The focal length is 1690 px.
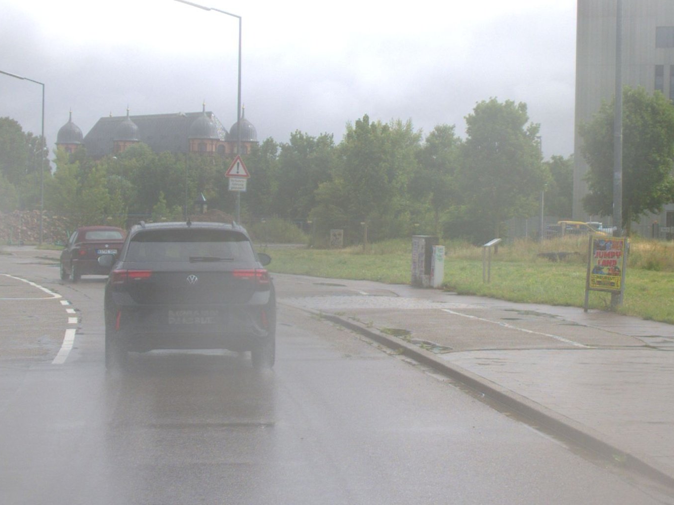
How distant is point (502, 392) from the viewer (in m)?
15.0

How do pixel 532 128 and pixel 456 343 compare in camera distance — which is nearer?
pixel 456 343

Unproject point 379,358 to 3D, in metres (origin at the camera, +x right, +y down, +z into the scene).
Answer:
(0.49, 1.19, 19.25)

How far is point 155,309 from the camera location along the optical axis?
1651 cm

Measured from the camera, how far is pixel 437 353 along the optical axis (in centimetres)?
1884

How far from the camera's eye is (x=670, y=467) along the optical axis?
33.8 feet

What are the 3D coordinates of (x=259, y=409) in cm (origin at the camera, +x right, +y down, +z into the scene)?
(-75, 153, 1652)

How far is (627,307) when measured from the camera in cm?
2762

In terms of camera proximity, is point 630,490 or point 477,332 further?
point 477,332

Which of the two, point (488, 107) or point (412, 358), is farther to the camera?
point (488, 107)

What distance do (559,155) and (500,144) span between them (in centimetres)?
258

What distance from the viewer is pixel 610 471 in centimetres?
1073

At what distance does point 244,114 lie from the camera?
5615 centimetres

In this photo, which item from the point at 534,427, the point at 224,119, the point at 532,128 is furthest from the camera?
the point at 532,128

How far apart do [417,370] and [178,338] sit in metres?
2.68

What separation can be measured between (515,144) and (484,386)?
58587 millimetres

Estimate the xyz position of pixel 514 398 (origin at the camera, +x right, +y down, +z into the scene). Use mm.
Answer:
(1518, 1236, 14491)

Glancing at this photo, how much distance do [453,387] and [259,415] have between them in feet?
6.57

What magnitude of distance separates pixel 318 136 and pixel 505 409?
42304mm

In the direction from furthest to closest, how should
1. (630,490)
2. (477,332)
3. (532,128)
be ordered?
(532,128) > (477,332) > (630,490)

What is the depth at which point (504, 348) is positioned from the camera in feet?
63.6

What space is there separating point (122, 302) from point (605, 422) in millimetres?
5612

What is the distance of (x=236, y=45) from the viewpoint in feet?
184
